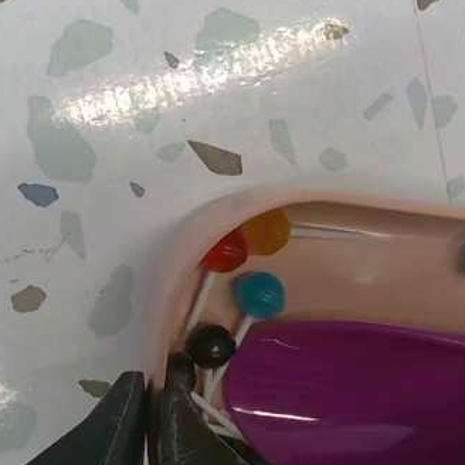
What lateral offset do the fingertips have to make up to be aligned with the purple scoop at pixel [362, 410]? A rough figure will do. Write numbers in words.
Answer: right by six centimetres
